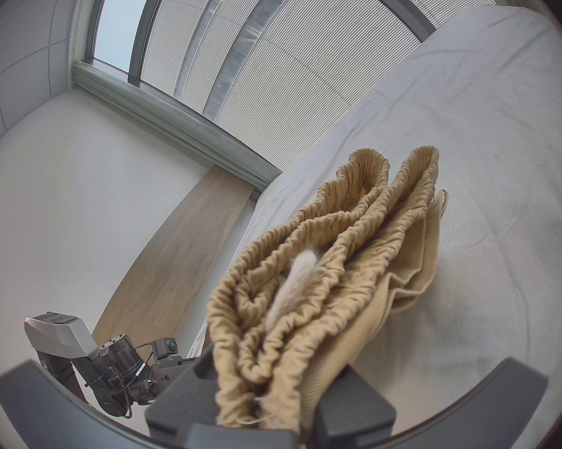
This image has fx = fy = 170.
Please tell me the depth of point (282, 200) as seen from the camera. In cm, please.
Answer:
85 centimetres
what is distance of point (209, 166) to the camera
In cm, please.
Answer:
134 centimetres
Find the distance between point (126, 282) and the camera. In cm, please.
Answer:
67 centimetres
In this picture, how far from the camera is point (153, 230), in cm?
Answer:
91 centimetres
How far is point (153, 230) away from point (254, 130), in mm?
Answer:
976 millimetres
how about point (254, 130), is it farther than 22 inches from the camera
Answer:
Yes
